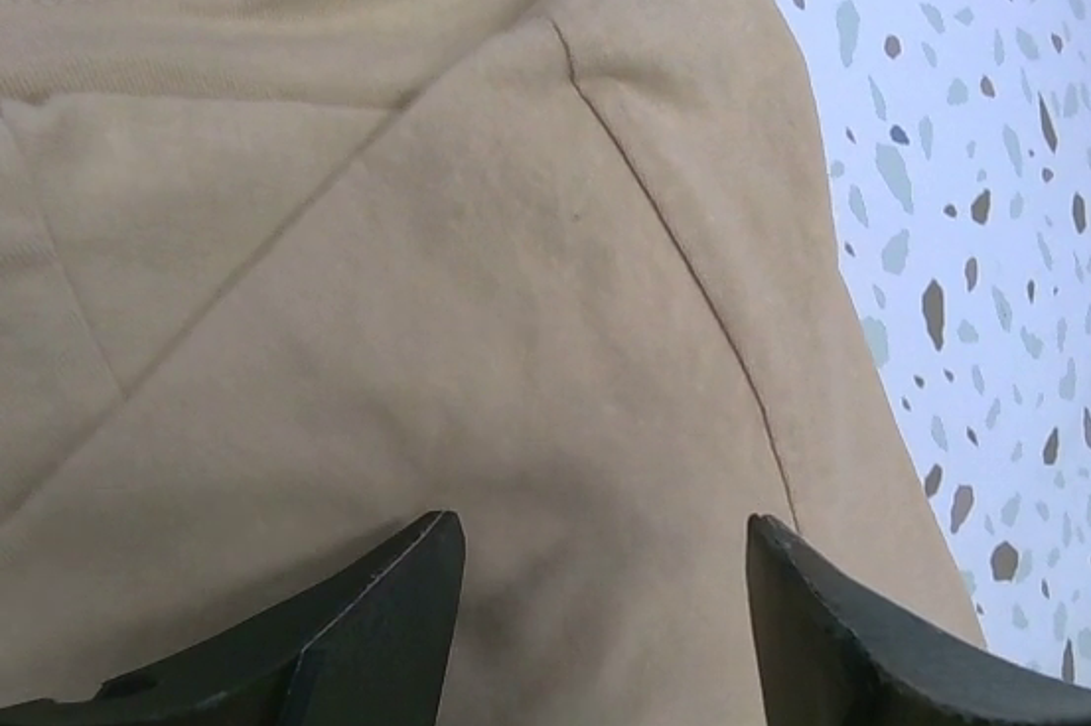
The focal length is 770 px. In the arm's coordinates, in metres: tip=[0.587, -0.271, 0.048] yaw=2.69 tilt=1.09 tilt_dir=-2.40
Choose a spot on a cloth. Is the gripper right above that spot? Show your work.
Cloth: at (397, 221)
Spot straight below the gripper: (536, 524)
Error right in the image ≈ -0.035 m
Error up in the image ≈ 0.061 m
Image right, in the arm's axes = (cos(yaw), sin(yaw)) = (cos(2.69), sin(2.69)) = (-0.900, 0.436)
Image up, in the arm's axes = (-sin(yaw), cos(yaw)) = (-0.436, -0.900)
Move = error right · image right + error up · image up = -0.035 · (-0.900, 0.436) + 0.061 · (-0.436, -0.900) = (0.005, -0.070) m
Goal = tip + move = (0.587, -0.271) + (0.005, -0.070) = (0.592, -0.341) m
Distance to move = √(0.005² + (-0.070)²) = 0.070 m
Lined up (within 0.02 m)? 0.070 ≥ 0.02, so no
